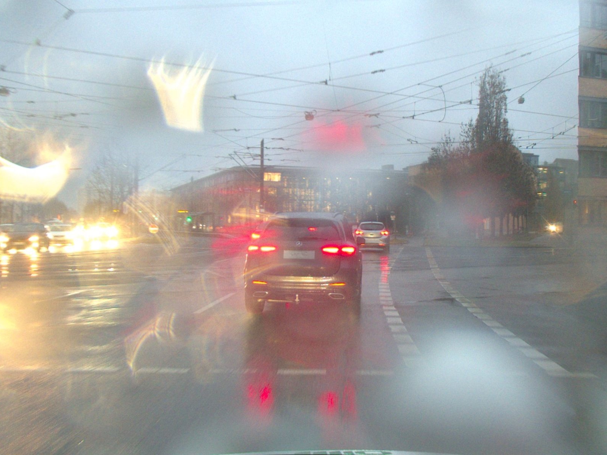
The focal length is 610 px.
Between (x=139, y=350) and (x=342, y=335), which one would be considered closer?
(x=139, y=350)

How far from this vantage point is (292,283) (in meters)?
8.84

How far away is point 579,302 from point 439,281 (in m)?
4.04

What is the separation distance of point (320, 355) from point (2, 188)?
58466mm

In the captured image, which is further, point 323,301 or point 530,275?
point 530,275

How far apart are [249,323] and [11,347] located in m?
3.12

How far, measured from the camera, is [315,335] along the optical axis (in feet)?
28.5

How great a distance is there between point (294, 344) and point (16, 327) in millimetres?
3747

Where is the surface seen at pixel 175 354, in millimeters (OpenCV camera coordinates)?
(-1429, 1345, 6841)

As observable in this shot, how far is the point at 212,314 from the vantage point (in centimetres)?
875

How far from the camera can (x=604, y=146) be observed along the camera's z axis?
4549cm

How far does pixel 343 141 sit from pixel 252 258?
207 cm

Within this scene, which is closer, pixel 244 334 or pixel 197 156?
pixel 244 334

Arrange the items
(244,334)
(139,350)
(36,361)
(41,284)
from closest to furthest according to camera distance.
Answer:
(36,361)
(139,350)
(244,334)
(41,284)

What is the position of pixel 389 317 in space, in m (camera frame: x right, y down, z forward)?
(1.23, 1.23, 8.75)

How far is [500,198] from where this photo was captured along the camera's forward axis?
5369 centimetres

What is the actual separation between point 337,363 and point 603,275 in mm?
11565

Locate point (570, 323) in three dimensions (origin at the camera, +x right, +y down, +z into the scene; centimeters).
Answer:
(409, 141, 936)

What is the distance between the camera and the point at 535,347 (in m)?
7.42

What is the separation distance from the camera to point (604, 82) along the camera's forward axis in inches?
1795

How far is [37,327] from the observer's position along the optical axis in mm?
8346

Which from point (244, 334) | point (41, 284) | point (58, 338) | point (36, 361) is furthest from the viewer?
point (41, 284)

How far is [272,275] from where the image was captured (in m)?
8.85
